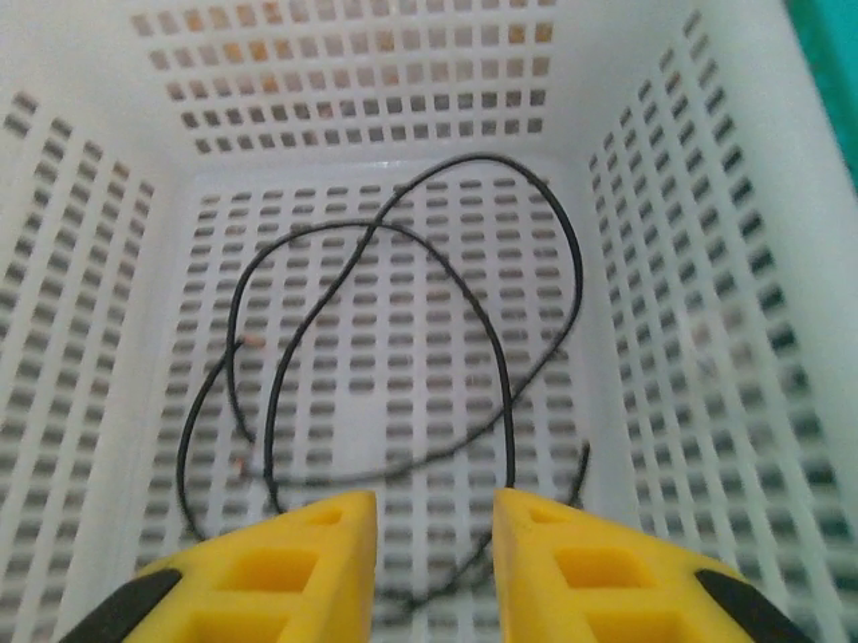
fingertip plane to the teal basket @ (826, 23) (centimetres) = 9
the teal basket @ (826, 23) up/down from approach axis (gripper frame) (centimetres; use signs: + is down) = -8
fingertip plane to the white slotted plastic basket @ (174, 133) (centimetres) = 18
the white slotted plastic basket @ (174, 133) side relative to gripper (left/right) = left
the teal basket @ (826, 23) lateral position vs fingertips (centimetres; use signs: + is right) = 10
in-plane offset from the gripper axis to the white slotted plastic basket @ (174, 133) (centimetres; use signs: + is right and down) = -12, -4
